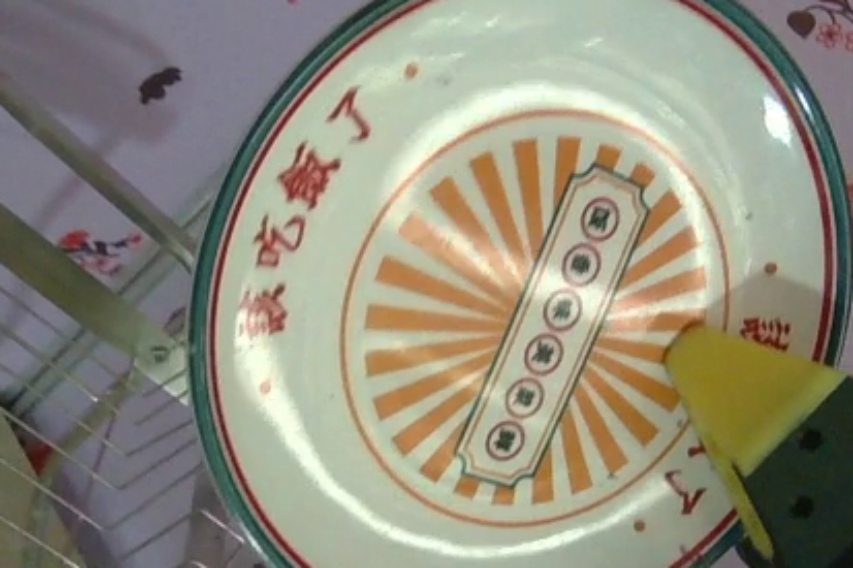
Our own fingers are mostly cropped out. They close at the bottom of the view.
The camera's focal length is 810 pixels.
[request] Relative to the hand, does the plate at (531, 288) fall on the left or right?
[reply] With respect to the fingers, the plate at (531, 288) is located on the right.
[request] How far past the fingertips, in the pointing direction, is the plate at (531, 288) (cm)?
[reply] Ignoring sideways offset, the plate at (531, 288) is ahead of the fingertips along the tool axis by 12.2 cm.
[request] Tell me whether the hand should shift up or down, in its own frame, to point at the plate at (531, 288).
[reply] In the gripper frame, pointing straight at the plate at (531, 288) requires the gripper to move down.
